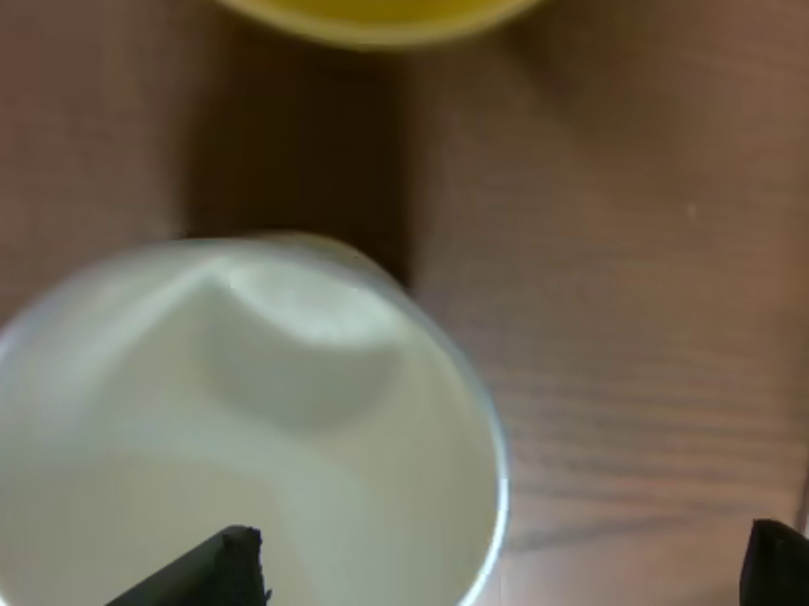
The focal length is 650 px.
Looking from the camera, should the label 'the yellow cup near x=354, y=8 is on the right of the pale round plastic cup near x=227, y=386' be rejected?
No
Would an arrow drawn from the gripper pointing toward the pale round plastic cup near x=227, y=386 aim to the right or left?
Left
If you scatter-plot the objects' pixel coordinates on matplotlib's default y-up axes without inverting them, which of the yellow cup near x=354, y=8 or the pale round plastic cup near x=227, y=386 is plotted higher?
The pale round plastic cup
